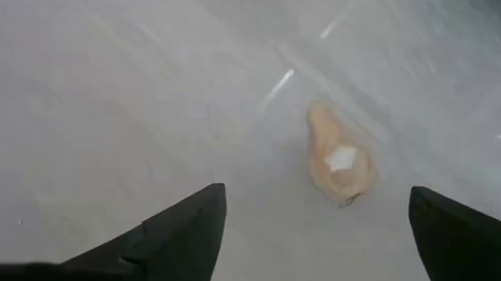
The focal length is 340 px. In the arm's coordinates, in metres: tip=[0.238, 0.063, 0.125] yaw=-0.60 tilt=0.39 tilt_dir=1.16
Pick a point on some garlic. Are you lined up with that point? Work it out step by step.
Garlic: pixel (339, 158)
Where the gripper would land: (318, 169)
Offset right in the picture ≈ 0.014 m
Offset up in the picture ≈ 0.008 m
Picture right, in the arm's axes = (cos(yaw), sin(yaw)) = (cos(-0.60), sin(-0.60)) = (0.825, -0.565)
Picture up, in the arm's axes = (-sin(yaw), cos(yaw)) = (0.565, 0.825)
Move = offset right × picture right + offset up × picture up = 0.014 × (0.825, -0.565) + 0.008 × (0.565, 0.825) = (0.016, -0.001) m
Target = tip + move = (0.238, 0.063) + (0.016, -0.001) = (0.254, 0.062) m
Length of the move = √(0.016² + (-0.001)²) = 0.016 m
Lined up (within 0.02 m)? 0.016 < 0.02, so yes
